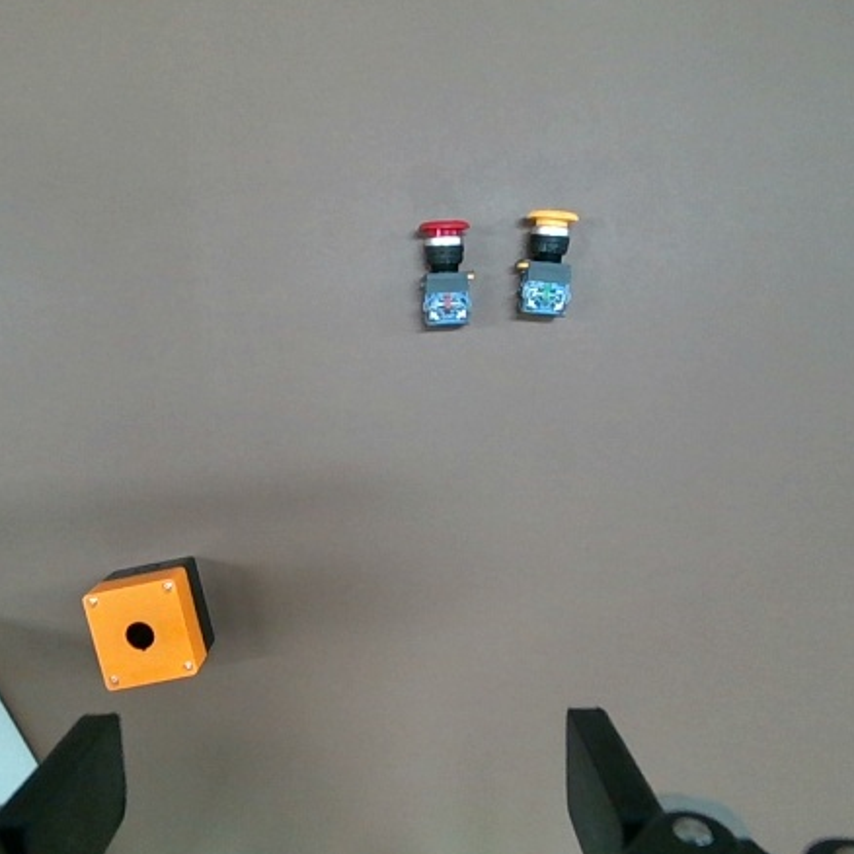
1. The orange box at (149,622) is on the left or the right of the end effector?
left
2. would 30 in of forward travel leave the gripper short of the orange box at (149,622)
no
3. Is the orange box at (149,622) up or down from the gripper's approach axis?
down
